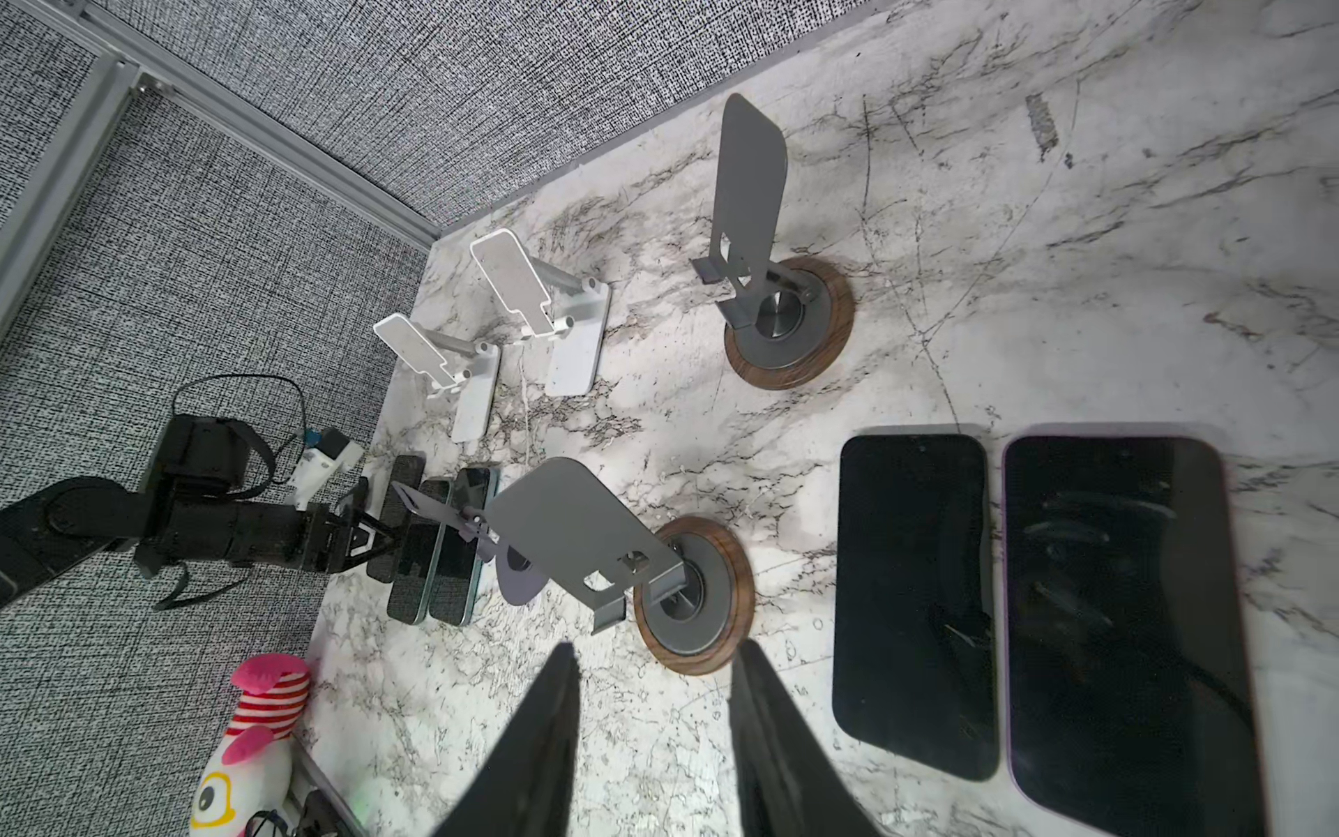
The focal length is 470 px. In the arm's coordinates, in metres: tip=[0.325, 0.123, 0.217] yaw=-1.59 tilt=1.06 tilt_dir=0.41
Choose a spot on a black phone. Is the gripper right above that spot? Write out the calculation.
Black phone: pixel (913, 646)
Spot straight below the gripper: (887, 660)
Offset right in the picture ≈ 0.014 m
Offset up in the picture ≈ 0.006 m
Picture right, in the arm's axes = (cos(yaw), sin(yaw)) = (cos(-1.59), sin(-1.59)) = (-0.019, -1.000)
Picture up, in the arm's axes = (-sin(yaw), cos(yaw)) = (1.000, -0.019)
Move = offset right × picture right + offset up × picture up = 0.014 × (-0.019, -1.000) + 0.006 × (1.000, -0.019) = (0.006, -0.014) m
New position = tip + move = (0.325, 0.123) + (0.006, -0.014) = (0.331, 0.109) m
Length of the move = √(0.006² + (-0.014)²) = 0.015 m
Lined up (within 0.02 m)? 0.015 < 0.02, so yes
